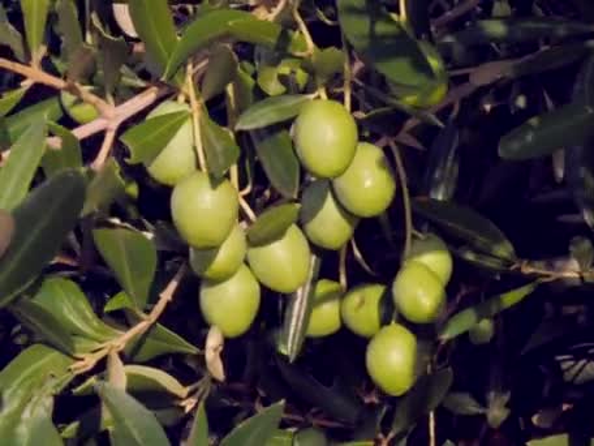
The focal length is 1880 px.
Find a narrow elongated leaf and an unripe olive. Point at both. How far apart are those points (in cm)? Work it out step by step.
Narrow elongated leaf: pixel (564, 127), depth: about 52.6 cm
Unripe olive: pixel (173, 149), depth: about 51.6 cm
Difference across the image: about 10.8 cm
Depth difference = 52.6 - 51.6 = 1.0 cm
Total distance = sqrt(difference across the image^2 + depth difference^2) = sqrt(10.8^2 + 1.0^2) = 10.8 cm
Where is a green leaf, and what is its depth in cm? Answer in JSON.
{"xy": [516, 30], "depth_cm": 52.9}
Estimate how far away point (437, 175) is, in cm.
56.8
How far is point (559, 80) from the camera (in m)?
0.58
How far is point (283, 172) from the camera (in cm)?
51.8
